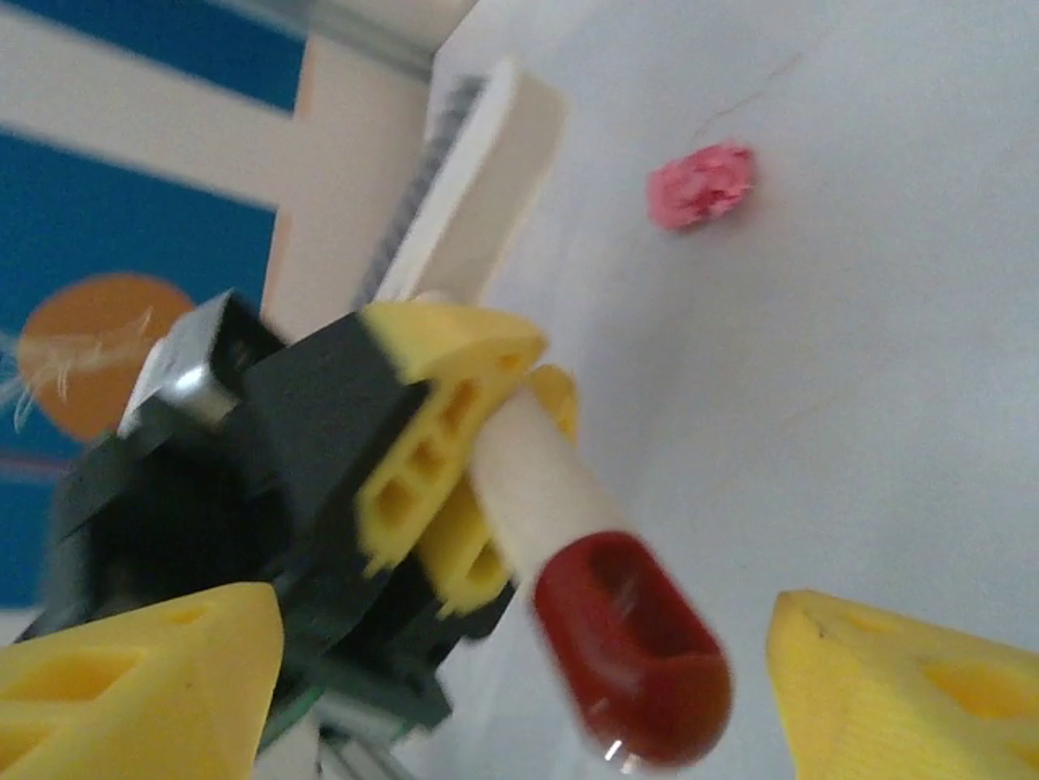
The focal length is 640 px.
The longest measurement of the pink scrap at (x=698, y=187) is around 0.05 metres.
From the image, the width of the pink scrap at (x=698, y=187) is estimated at 0.03 metres.
